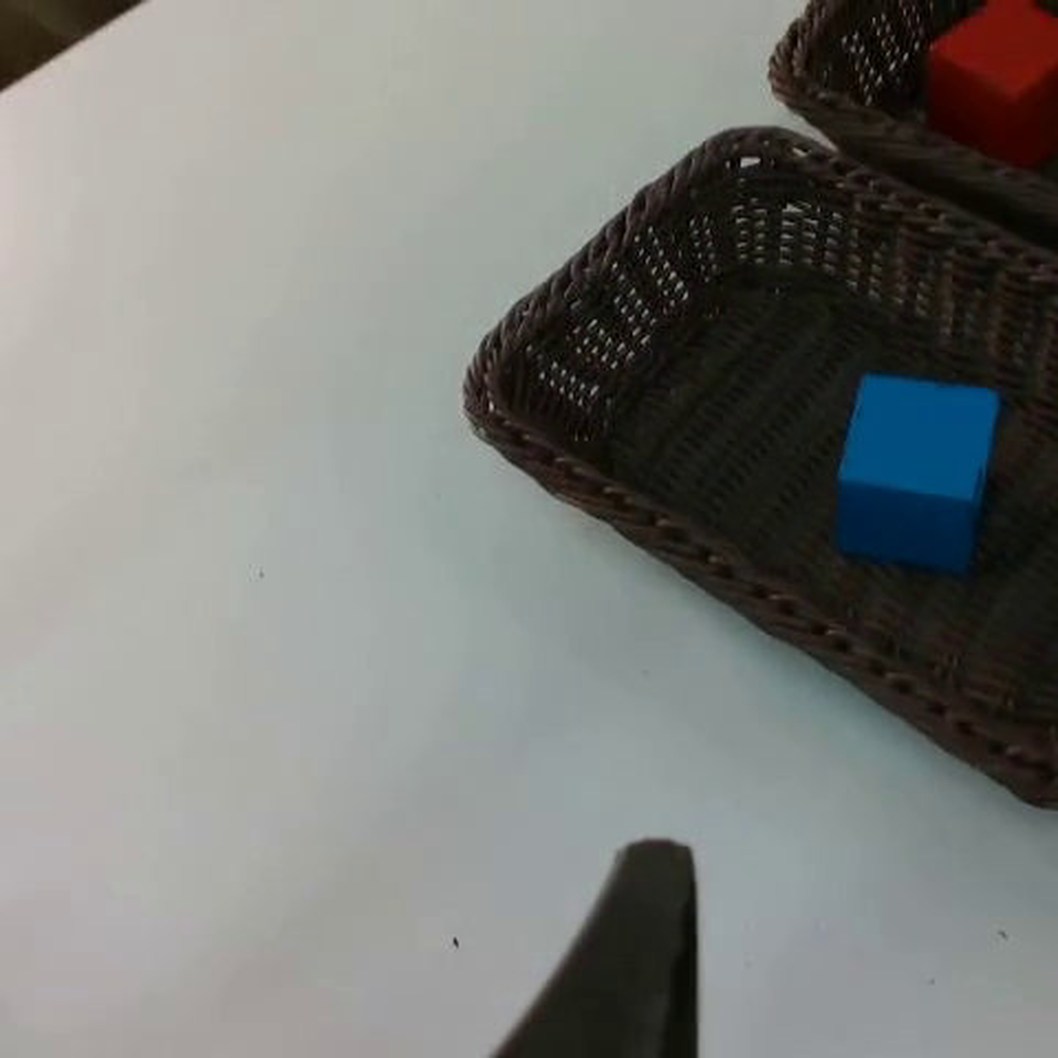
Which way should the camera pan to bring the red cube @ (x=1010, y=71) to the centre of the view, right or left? right
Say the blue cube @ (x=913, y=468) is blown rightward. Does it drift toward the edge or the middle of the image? the edge
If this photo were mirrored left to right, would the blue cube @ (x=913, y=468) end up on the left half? yes
